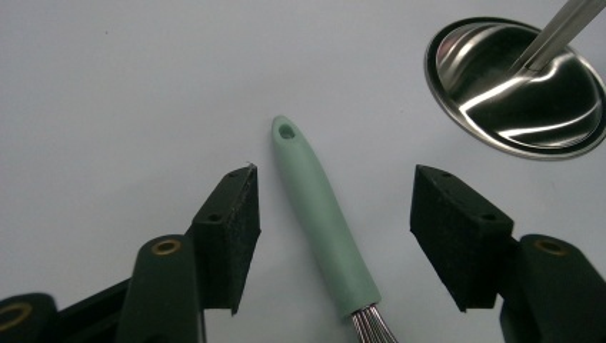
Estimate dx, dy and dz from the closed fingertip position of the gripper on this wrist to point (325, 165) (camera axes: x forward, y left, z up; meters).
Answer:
(0.095, -0.005, 0.012)

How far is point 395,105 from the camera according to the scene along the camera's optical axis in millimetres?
237

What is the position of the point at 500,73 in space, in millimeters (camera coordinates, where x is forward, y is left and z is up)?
(246, -158, 79)

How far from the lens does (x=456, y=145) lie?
0.732 ft

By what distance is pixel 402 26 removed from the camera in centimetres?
28.1

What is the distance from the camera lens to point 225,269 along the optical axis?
7.2 centimetres

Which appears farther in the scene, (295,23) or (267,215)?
(295,23)

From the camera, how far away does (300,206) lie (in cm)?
17.9

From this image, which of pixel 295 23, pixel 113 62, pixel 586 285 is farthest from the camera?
pixel 295 23

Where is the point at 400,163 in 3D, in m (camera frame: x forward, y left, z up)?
(0.213, -0.067, 0.006)

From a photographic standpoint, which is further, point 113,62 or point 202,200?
point 113,62

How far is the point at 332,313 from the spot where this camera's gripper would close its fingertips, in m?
0.086

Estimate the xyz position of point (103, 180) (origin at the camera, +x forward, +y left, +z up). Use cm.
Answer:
(19.4, 12.5, -0.6)

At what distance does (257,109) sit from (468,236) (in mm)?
181

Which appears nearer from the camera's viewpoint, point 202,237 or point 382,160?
point 202,237

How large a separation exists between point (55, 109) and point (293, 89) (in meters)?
0.170

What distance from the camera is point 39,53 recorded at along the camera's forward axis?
241 millimetres

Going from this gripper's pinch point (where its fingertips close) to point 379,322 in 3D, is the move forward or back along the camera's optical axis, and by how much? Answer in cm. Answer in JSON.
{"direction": "forward", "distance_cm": 4.3}

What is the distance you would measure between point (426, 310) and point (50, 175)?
24.0 centimetres

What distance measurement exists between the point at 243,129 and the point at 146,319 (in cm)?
17.8

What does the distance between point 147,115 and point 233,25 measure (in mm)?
112

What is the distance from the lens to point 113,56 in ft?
0.802

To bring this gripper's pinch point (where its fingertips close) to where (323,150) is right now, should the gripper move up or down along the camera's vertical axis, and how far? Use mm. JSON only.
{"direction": "up", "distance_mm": 22}

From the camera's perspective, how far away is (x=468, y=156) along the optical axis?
0.720ft

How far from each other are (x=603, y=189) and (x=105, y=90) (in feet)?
1.186

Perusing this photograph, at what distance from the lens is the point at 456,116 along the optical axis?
0.232m

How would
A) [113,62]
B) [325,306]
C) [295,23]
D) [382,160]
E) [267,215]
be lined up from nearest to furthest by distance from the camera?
[325,306], [267,215], [382,160], [113,62], [295,23]
